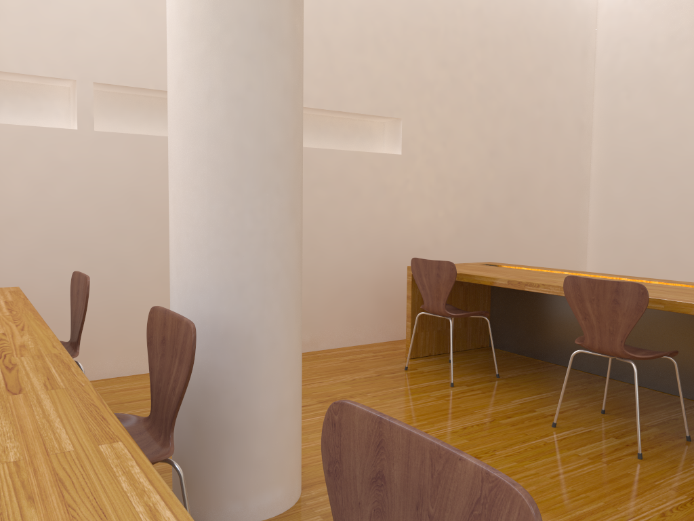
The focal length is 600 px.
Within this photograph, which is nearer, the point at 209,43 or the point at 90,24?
the point at 209,43

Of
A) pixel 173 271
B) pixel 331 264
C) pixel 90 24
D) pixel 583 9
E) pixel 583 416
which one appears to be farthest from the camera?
pixel 583 9

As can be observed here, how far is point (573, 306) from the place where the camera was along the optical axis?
2620mm

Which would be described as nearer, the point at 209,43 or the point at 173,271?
the point at 209,43

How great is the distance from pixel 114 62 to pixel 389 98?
1885 millimetres

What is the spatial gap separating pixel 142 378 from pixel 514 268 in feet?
7.90

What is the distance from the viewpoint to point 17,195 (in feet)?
10.2

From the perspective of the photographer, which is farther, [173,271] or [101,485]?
[173,271]

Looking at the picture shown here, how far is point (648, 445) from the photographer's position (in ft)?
8.21

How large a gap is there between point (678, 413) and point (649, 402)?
0.18 m

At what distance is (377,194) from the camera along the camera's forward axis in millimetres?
4324

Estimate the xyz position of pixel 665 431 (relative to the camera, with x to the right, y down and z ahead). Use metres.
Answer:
(1.41, 0.76, 2.66)

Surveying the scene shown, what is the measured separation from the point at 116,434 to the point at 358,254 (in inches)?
133

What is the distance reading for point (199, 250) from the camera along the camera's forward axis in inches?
70.0

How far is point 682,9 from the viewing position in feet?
16.0

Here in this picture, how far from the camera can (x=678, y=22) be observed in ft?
16.0

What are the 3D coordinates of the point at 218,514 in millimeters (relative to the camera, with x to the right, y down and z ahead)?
(-391, 772, 1829)

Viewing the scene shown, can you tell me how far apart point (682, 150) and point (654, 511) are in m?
3.83

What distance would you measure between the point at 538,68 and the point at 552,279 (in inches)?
104

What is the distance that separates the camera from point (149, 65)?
3.41 m

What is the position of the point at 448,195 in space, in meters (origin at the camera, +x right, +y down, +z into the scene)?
(0.79, -0.51, 4.69)

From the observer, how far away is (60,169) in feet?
10.5

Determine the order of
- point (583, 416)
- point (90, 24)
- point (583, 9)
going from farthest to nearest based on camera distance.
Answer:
point (583, 9), point (90, 24), point (583, 416)
